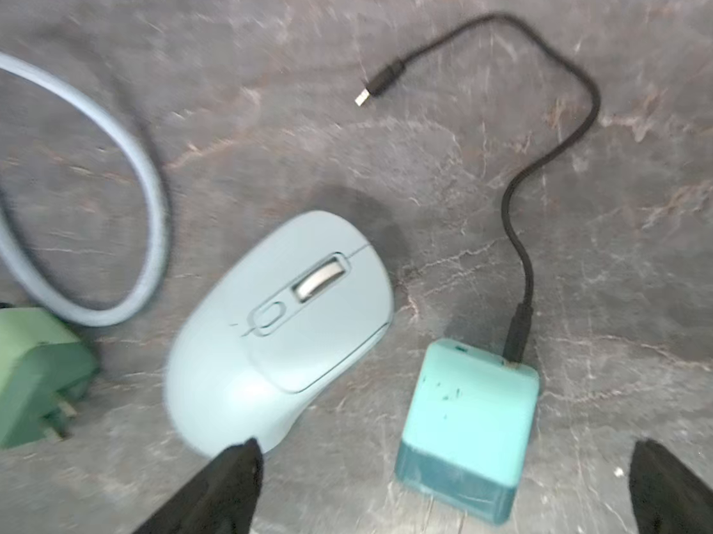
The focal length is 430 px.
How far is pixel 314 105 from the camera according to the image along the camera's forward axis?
202 mm

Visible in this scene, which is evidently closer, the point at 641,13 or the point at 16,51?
the point at 641,13

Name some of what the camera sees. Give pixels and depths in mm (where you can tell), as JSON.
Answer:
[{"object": "teal plug block", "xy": [469, 421], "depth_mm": 144}, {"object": "black cord", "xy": [566, 147]}, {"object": "blue wireless mouse", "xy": [277, 329], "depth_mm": 166}]

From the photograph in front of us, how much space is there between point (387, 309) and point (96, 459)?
6.47 inches

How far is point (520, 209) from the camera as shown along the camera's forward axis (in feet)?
0.531

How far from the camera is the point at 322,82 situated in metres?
0.201

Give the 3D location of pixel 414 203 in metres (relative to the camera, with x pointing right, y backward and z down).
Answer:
(0.026, -0.181, -0.026)

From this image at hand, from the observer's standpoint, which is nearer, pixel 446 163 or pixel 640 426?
pixel 640 426

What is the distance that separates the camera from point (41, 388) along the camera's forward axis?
0.227 m

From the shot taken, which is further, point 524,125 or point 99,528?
point 99,528

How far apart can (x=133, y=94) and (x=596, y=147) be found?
23.2 centimetres

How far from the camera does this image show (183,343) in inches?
7.26

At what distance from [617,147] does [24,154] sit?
1.007 feet

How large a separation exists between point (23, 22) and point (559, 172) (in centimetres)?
31.4

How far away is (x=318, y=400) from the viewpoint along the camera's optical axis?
0.642 feet

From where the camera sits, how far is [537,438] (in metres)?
0.158

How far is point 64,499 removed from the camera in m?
0.247

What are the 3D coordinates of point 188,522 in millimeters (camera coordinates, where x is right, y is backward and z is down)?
(-26, -83, 39)
